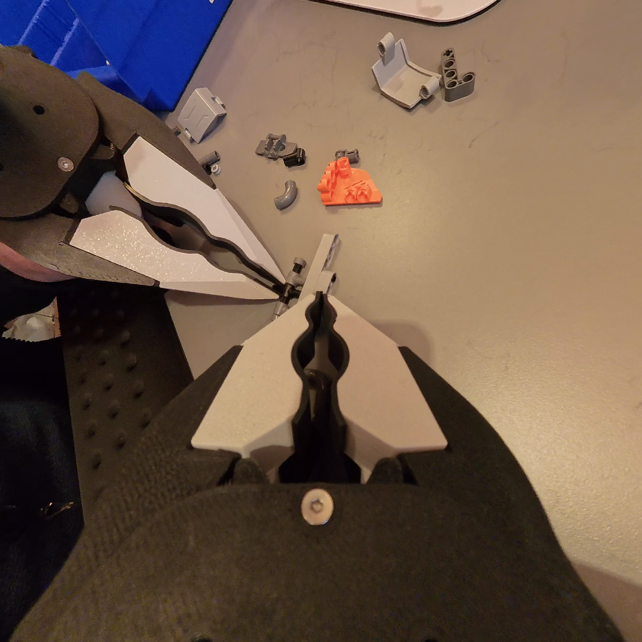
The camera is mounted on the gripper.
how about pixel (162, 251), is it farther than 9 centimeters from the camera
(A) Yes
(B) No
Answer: A
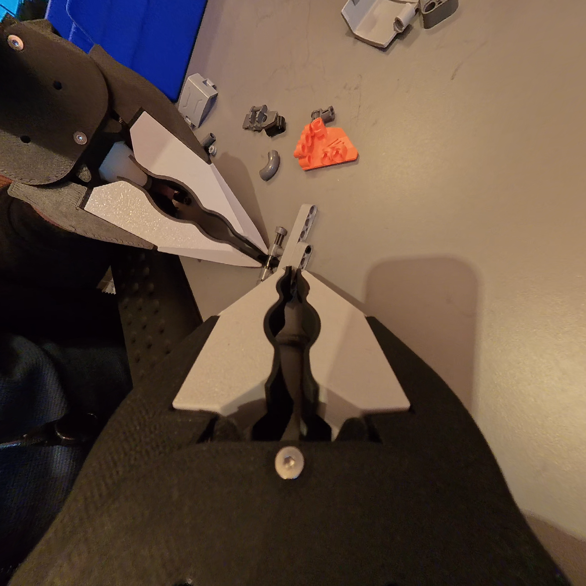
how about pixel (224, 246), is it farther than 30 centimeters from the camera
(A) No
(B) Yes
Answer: A
